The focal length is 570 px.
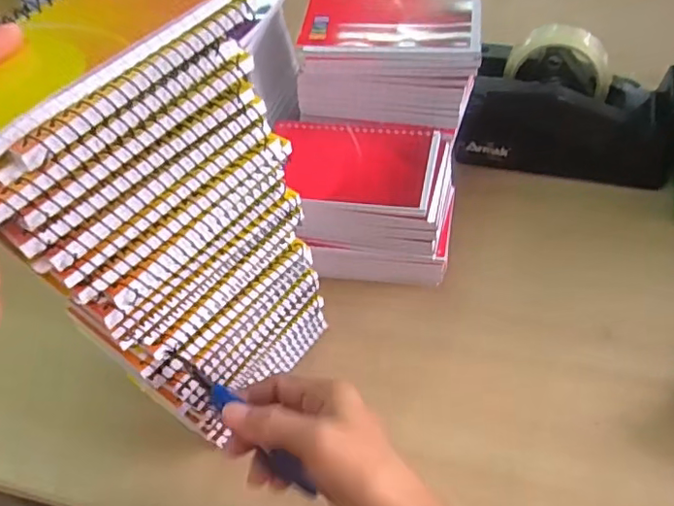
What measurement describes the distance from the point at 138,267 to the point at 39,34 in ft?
0.399

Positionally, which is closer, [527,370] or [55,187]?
[55,187]

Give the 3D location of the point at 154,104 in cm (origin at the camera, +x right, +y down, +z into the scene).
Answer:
(-8.2, -6.7, 27.1)

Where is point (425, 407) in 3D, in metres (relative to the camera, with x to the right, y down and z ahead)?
(0.069, 0.121, 0.433)

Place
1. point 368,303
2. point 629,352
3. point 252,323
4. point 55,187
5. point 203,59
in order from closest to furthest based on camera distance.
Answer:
point 55,187 < point 203,59 < point 252,323 < point 629,352 < point 368,303

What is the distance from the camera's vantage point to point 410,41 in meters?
0.456

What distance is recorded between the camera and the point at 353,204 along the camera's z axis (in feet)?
1.426

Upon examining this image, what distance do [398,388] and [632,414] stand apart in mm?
179

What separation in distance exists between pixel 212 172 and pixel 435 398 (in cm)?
24.8

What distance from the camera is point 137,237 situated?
0.289m

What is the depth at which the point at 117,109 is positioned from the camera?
253 millimetres

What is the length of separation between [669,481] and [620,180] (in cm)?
31.7

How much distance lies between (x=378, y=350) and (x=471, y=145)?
0.243 m

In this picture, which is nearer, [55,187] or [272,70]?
[55,187]

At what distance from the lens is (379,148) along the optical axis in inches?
18.36

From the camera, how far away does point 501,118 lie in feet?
1.798

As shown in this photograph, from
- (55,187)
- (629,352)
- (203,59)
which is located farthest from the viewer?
(629,352)

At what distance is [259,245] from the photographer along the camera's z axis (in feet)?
1.221

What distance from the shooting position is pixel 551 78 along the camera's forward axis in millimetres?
537

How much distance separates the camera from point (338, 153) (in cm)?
47.2

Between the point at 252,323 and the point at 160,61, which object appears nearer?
the point at 160,61

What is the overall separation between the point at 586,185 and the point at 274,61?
0.340m

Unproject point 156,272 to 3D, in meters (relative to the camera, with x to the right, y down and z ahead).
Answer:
(-0.093, 0.011, 0.304)
